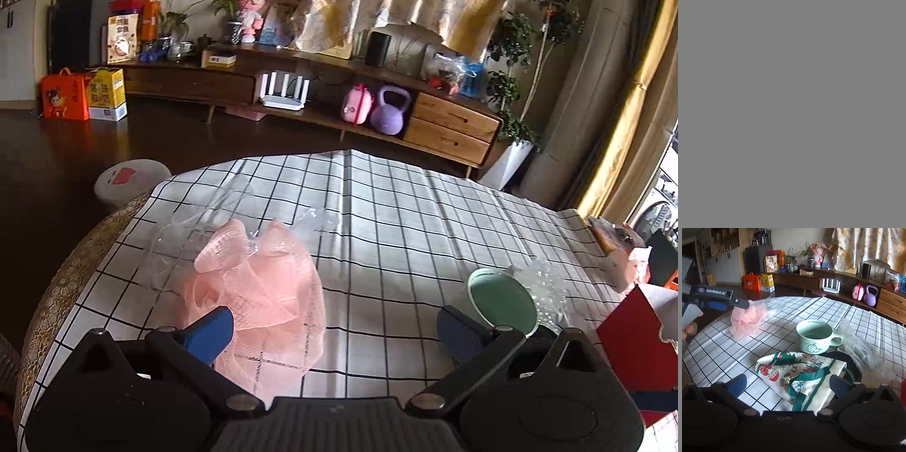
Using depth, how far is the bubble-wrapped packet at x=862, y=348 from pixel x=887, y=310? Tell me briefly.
It's about 1.42 m.

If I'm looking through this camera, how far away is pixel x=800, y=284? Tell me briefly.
1.83 m from the camera.

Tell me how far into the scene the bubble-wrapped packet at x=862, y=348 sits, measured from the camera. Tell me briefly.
0.29 m from the camera.

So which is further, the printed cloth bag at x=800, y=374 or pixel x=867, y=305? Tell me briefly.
That would be pixel x=867, y=305.

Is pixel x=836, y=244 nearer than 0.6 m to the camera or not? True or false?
False.

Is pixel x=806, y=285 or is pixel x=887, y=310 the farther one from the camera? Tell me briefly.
Pixel x=806, y=285 is the farther one.

